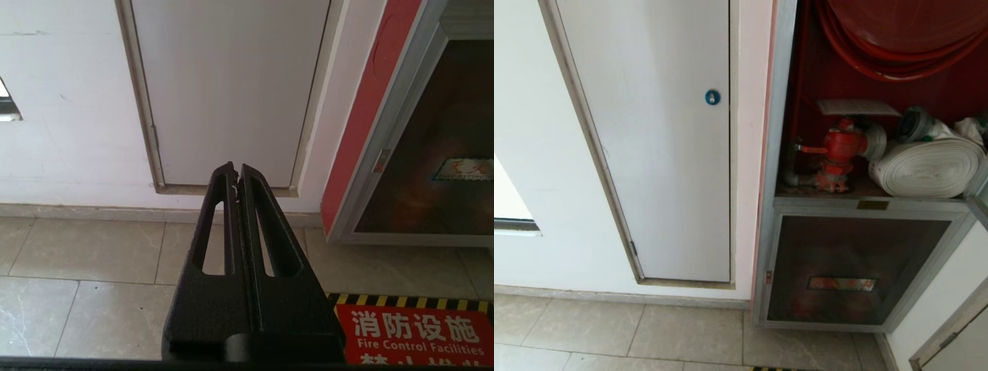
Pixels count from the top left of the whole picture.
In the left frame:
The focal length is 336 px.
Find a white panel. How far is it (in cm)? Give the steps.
Location: (232, 87)
Edge pixels: (148, 93), (309, 93)
Size in pixels = 309 - 148 = 161 px
Real size ≈ 49.5 cm
Distance from the camera = focal length × real size / size in pixels = 336 × 49.5 / 161 = 103.3 cm
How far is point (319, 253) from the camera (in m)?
1.34
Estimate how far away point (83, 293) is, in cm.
126.4
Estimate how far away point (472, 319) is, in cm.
114.4
